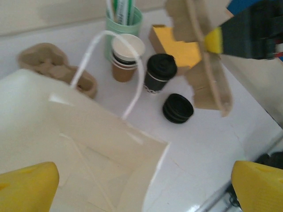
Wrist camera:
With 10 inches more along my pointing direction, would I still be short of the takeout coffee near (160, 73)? Yep.
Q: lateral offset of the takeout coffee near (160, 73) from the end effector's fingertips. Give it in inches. Right by 1.8 inches.
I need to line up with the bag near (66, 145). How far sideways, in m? Left by 0.192 metres.
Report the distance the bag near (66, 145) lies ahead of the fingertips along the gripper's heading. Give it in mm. 277 millimetres.
